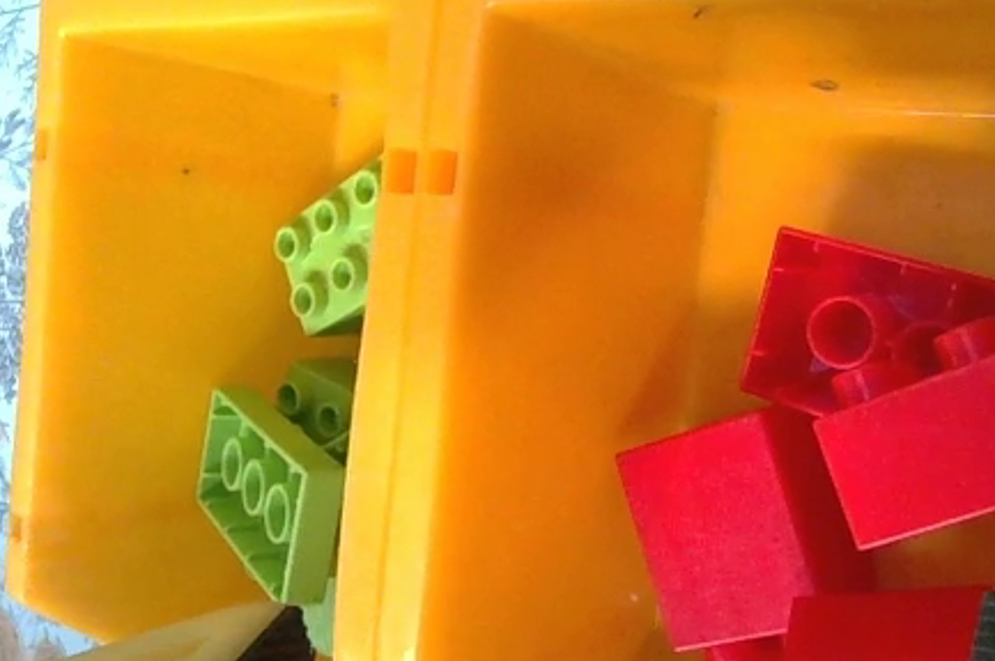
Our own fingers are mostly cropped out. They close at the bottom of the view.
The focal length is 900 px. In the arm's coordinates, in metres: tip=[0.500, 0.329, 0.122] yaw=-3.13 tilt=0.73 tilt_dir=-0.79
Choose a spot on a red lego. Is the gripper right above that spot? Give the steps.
Red lego: at (741, 522)
Where the gripper would land: (902, 500)
Error right in the image ≈ -0.020 m
Error up in the image ≈ -0.001 m
Image right, in the arm's axes = (cos(yaw), sin(yaw)) = (cos(-3.13), sin(-3.13)) = (-1.000, -0.012)
Image up, in the arm's axes = (-sin(yaw), cos(yaw)) = (0.012, -1.000)
Move = error right × image right + error up × image up = -0.020 × (-1.000, -0.012) + (-0.001) × (0.012, -1.000) = (0.020, 0.001) m
Goal = tip + move = (0.500, 0.329) + (0.020, 0.001) = (0.520, 0.330) m
Distance to move = √(0.020² + 0.001²) = 0.02002 m
Lined up (within 0.02 m)? 0.02002 ≥ 0.02, so no
